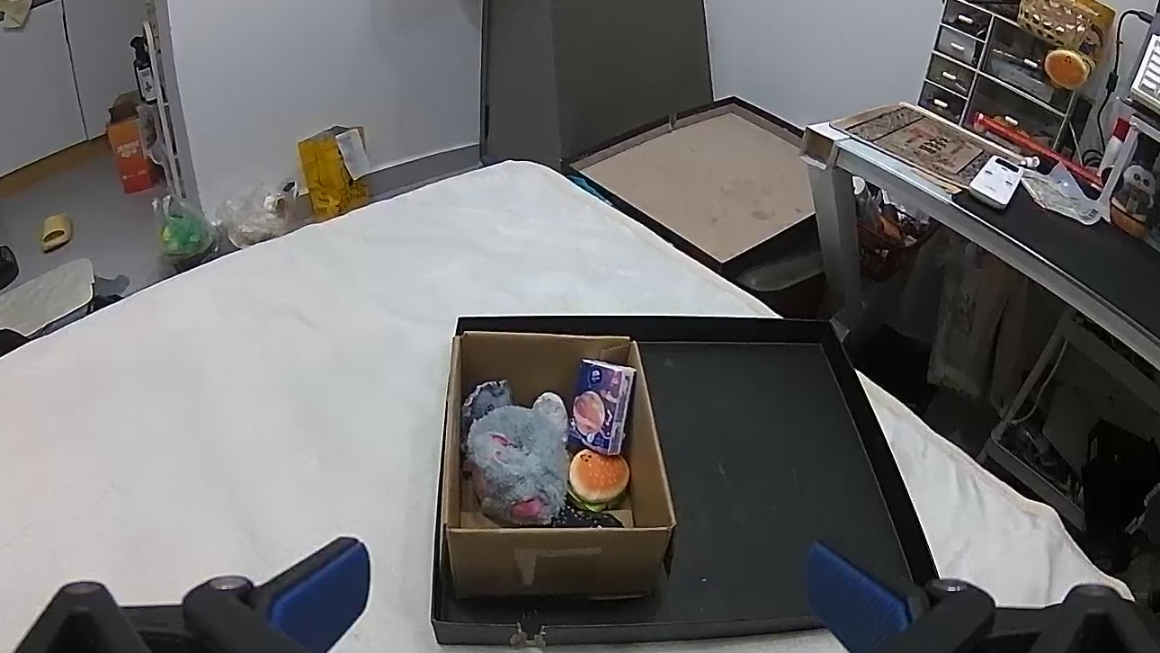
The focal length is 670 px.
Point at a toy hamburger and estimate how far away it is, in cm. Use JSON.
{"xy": [600, 478], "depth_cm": 53.2}
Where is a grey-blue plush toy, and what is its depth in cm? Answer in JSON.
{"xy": [510, 463], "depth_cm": 49.4}
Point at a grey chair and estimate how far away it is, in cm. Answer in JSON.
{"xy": [631, 45], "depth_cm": 109.2}
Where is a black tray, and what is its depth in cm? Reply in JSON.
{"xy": [771, 468], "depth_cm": 60.6}
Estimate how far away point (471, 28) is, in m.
1.759
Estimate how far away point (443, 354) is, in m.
0.689
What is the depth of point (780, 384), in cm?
68.7
